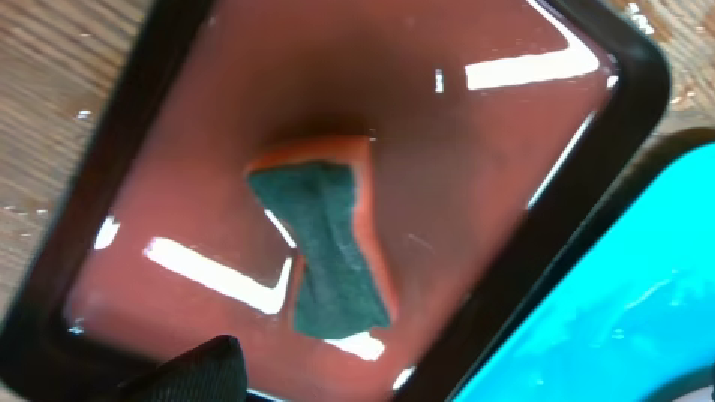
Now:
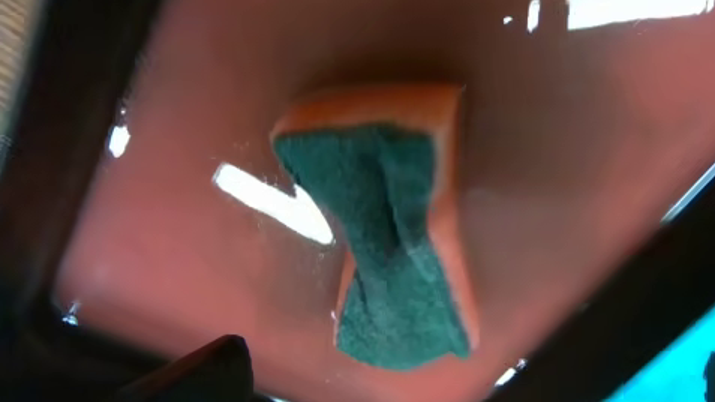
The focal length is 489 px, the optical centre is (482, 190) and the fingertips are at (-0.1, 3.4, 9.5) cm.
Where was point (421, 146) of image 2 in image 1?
[345, 173]
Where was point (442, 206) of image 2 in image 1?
[363, 216]
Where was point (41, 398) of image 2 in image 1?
[59, 392]
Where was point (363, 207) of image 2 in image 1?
[309, 216]
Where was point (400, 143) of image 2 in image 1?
[331, 171]
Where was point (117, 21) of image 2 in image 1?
[140, 106]
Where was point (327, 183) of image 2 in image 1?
[284, 202]
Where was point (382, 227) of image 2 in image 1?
[322, 231]
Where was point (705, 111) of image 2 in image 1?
[533, 146]
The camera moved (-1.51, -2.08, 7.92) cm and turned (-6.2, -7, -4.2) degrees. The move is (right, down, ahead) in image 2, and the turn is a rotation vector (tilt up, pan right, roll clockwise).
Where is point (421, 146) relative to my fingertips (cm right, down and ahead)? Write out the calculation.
Same point in image 1: (345, 173)
Lens distortion: small
With the camera's turn undone = (345, 173) rotated by (6.2, 7, 4.2) degrees = (410, 113)
Parallax in y = 113 - 146 = -33 px
Pixels from centre = 113 - 190 = -77 px
Depth = (focal length * move down - pixels from centre * move ahead) / parallax = (489 * (-2.08) - (-77) * 7.92) / (-33) = (-1017.12 - (-609.84)) / (-33) = -407.28 / (-33) = 12.3 cm
Right of the camera = (x - centre x) * depth / focal length = (421 - 482) * 12.3 / 489 = -1.5 cm
Down from the camera = (y - centre y) * depth / focal length = (146 - 190) * 12.3 / 489 = -1.1 cm
Offset = (right, down, depth) - fingertips = (-1.5, -1.1, 12.3) - (-0.1, 3.4, 9.5) = (-1.4, -4.5, 2.8) cm
Between the fingers? no
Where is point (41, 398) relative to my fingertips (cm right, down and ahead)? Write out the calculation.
Same point in image 1: (59, 392)
Lens distortion: small
With the camera's turn undone = (59, 392) rotated by (6.2, 7, 4.2) degrees = (155, 292)
Parallax in x = 155 - 41 = 114 px
Pixels from centre = 155 - 482 = -327 px
Depth = (focal length * move right - pixels from centre * move ahead) / parallax = (489 * (-1.51) - (-327) * 7.92) / 114 = (-738.39 - (-2589.84)) / 114 = 1851.45 / 114 = 16.2 cm
Right of the camera ~ -14.8 cm
Down from the camera ~ 7.0 cm
Offset = (right, down, depth) - fingertips = (-14.8, 7.0, 16.2) - (-0.1, 3.4, 9.5) = (-14.7, 3.6, 6.7) cm
Between the fingers? no
